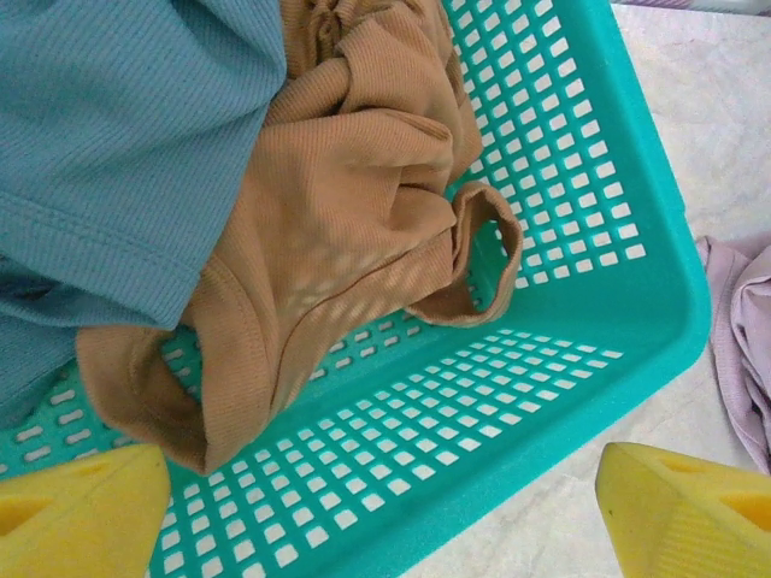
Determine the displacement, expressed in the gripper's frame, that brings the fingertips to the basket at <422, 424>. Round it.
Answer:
right: 2 cm, down: 7 cm, forward: 9 cm
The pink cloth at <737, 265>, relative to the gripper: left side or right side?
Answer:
right
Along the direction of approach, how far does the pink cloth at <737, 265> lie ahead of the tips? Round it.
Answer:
around 28 cm
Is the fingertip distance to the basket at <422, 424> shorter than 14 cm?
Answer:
yes
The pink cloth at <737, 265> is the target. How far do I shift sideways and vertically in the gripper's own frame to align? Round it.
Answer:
right: 29 cm, down: 8 cm
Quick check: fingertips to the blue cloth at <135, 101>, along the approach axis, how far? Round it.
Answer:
around 6 cm
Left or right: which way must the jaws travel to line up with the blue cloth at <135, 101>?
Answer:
left
